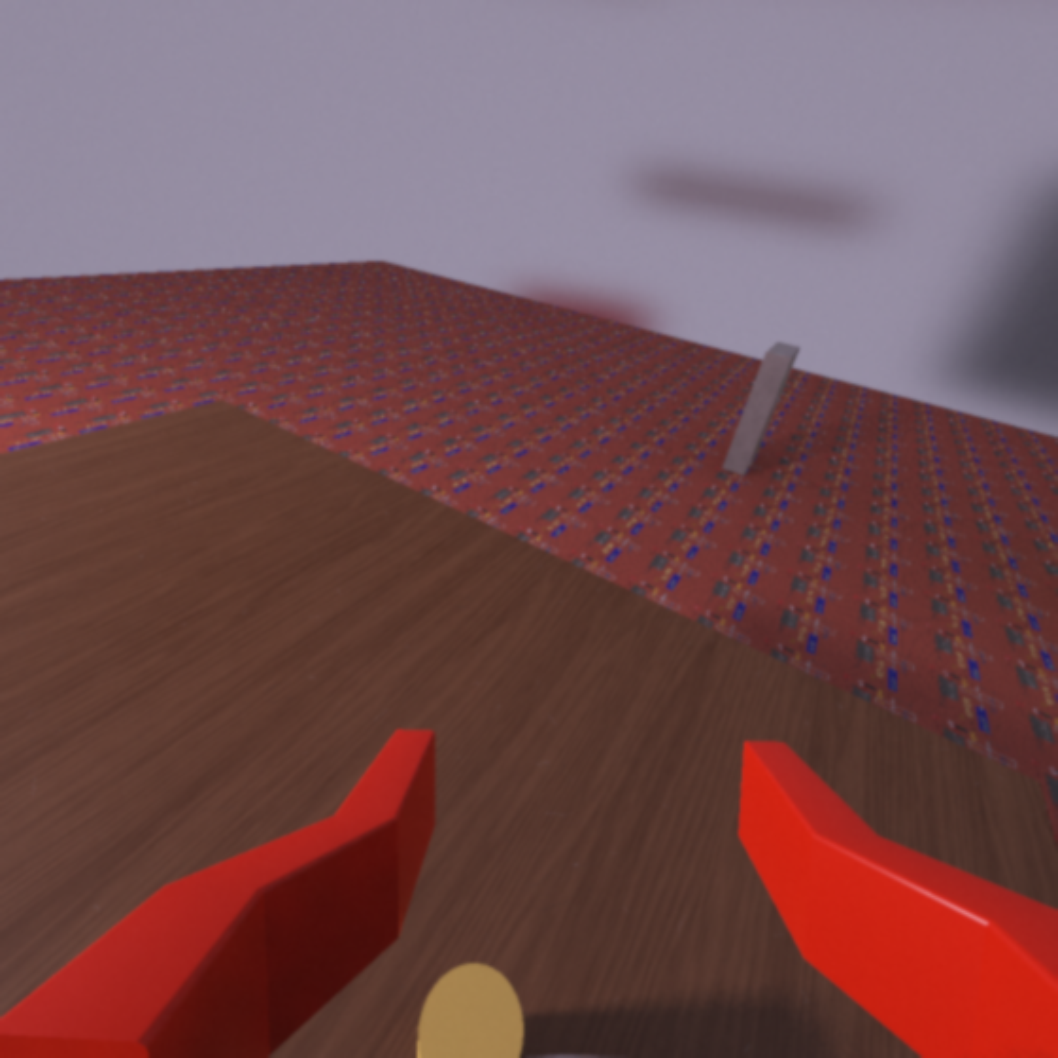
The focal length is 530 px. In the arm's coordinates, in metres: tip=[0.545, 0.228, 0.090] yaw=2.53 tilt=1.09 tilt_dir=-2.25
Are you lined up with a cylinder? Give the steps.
Cylinder: pixel (471, 1017)
Where the gripper would land, going straight down: (503, 1027)
Error right in the picture ≈ -0.016 m
Error up in the picture ≈ -0.012 m
Picture right, in the arm's axes = (cos(yaw), sin(yaw)) = (cos(2.53), sin(2.53)) = (-0.819, 0.574)
Picture up, in the arm's axes = (-sin(yaw), cos(yaw)) = (-0.574, -0.819)
Move = error right × picture right + error up × picture up = -0.016 × (-0.819, 0.574) + (-0.012) × (-0.574, -0.819) = (0.020, 0.001) m
Target = tip + move = (0.545, 0.228) + (0.020, 0.001) = (0.565, 0.229) m
Length of the move = √(0.020² + 0.001²) = 0.02002 m
Lined up (within 0.02 m)? 0.02002 ≥ 0.02, so no
